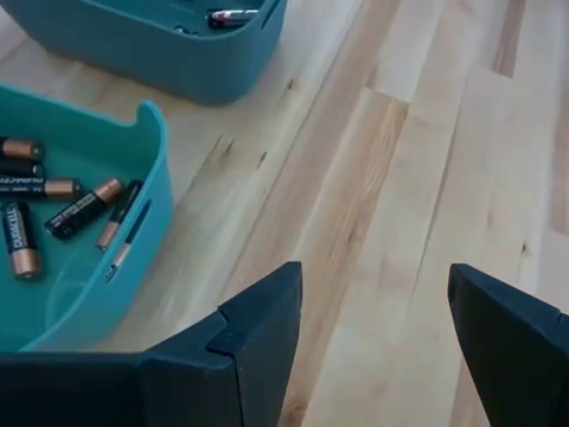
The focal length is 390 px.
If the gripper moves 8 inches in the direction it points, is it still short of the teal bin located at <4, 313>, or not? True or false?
False
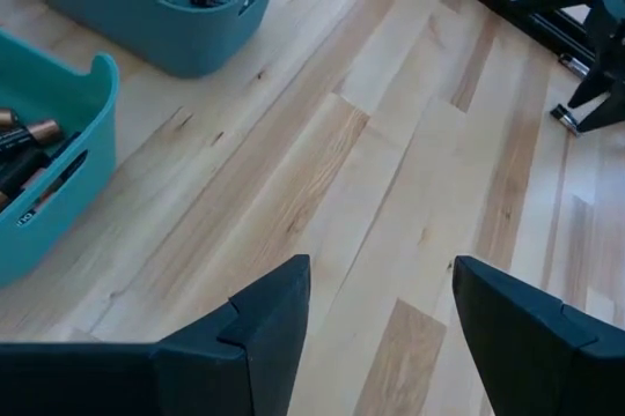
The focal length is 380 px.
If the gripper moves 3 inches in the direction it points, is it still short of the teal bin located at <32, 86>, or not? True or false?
True
